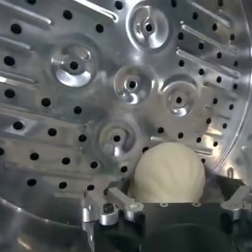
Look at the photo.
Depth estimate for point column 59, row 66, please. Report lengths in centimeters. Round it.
19 centimeters

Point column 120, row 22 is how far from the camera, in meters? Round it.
0.19 meters

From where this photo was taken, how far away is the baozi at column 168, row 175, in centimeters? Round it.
22 centimeters

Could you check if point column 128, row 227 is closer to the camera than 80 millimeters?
no

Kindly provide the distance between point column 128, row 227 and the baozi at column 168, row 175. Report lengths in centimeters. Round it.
9 centimeters

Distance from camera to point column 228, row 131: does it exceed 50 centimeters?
no

